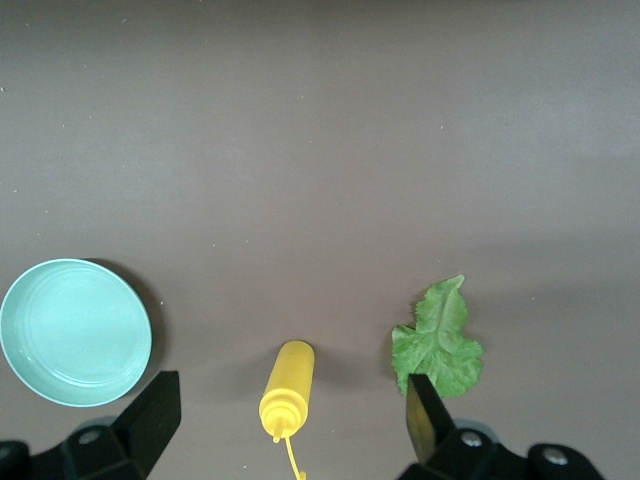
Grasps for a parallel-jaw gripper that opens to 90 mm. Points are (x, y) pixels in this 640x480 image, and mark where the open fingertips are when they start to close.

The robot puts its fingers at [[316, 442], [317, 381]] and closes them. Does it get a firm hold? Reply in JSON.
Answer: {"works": false, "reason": "misses"}

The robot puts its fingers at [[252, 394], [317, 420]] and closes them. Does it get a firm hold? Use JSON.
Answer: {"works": true}

